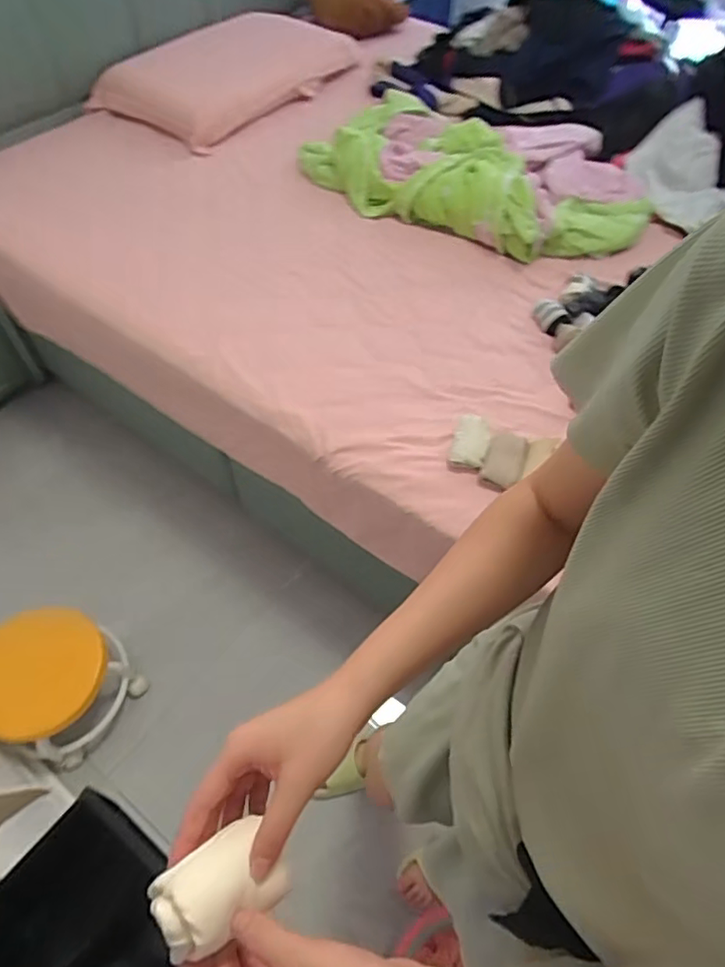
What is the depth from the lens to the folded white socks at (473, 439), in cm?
102.6
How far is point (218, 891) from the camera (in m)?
0.324
